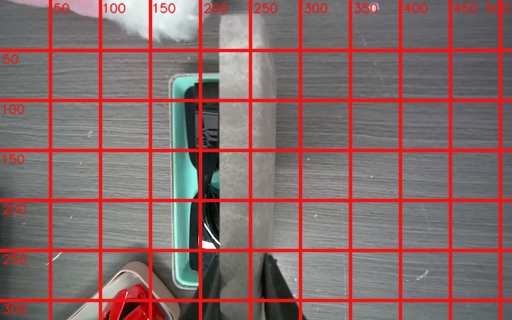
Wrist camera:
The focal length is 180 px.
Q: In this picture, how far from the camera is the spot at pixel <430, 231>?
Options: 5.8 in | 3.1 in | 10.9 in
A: 5.8 in
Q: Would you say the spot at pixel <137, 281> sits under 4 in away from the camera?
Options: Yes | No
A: No
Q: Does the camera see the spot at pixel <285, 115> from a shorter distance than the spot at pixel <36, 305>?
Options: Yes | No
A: Yes
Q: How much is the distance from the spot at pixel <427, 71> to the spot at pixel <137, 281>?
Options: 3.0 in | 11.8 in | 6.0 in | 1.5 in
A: 11.8 in
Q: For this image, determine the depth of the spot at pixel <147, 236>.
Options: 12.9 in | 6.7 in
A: 6.7 in
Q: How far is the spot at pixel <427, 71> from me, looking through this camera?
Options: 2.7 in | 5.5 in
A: 5.5 in
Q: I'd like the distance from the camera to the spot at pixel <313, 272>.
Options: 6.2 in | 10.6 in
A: 6.2 in
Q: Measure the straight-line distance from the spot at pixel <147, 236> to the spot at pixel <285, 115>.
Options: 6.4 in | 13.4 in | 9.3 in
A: 6.4 in
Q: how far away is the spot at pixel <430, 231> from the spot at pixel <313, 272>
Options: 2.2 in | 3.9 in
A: 3.9 in
